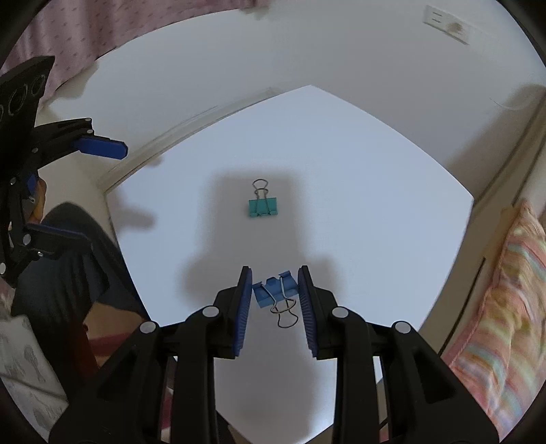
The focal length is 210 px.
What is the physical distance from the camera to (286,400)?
4.59 inches

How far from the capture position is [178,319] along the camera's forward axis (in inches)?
5.92

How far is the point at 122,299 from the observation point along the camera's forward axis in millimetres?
331

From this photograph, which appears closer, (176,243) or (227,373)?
(227,373)

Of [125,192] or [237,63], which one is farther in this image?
[237,63]

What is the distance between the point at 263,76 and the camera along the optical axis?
3.520 feet

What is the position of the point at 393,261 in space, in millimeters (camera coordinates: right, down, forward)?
(111, 37, 169)

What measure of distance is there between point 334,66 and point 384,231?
36.14 inches

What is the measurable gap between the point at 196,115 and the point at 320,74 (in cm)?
70.3

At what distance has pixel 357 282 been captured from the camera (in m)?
0.16

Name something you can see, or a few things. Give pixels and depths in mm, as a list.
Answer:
- blue binder clip (273, 290): 119 mm
- green binder clip (262, 207): 191 mm
- white table (358, 205): 200 mm

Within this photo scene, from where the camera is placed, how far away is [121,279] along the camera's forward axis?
12.62 inches

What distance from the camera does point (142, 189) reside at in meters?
0.22

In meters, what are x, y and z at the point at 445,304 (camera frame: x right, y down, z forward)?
(0.448, 0.216, 0.378)

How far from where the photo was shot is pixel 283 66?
954 millimetres

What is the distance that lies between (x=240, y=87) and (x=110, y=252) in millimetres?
1133

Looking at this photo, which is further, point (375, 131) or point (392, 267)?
point (375, 131)

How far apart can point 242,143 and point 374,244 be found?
19.0 cm
